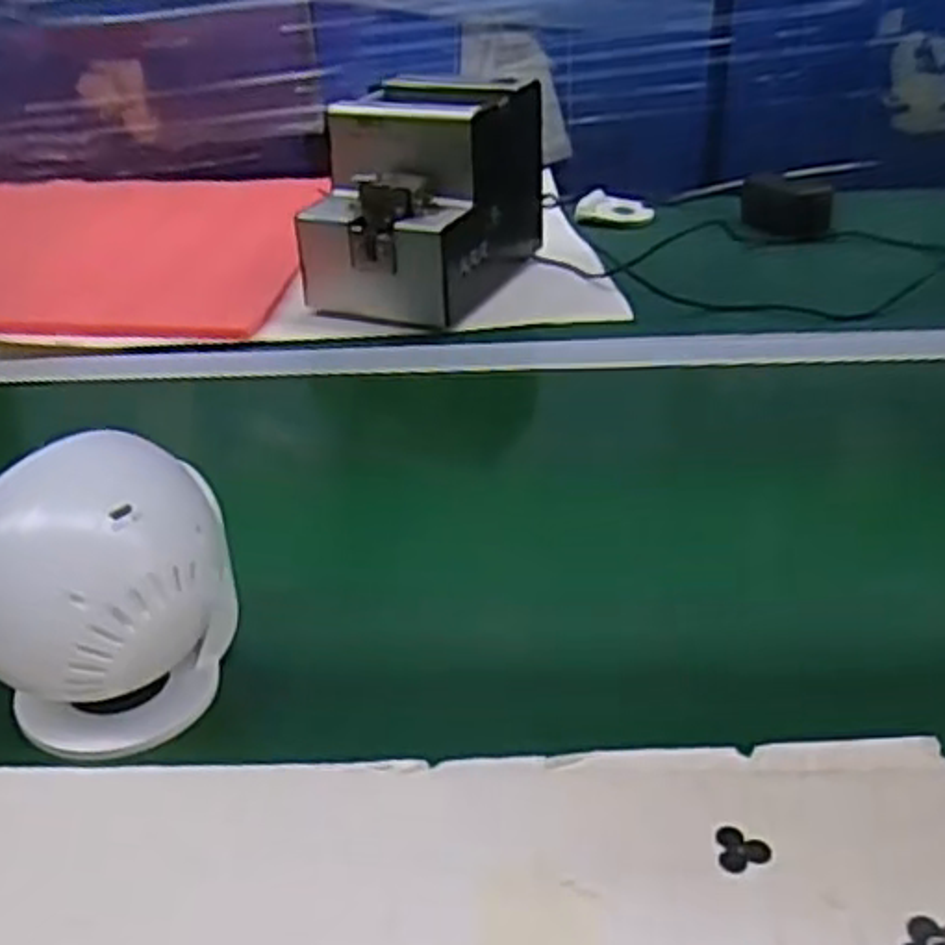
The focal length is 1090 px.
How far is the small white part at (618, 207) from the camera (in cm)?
102.7
